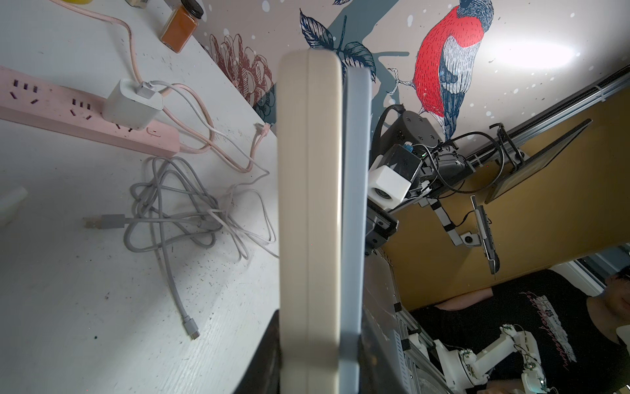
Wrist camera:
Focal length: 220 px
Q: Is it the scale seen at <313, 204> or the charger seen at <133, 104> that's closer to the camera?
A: scale
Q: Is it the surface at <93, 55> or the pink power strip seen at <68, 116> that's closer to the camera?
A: pink power strip seen at <68, 116>
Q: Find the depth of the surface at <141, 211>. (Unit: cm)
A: 29.5
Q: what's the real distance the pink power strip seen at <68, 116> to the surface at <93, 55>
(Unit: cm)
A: 16.6
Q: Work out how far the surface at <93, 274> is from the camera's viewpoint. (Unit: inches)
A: 9.0
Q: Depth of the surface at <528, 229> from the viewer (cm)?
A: 94.9
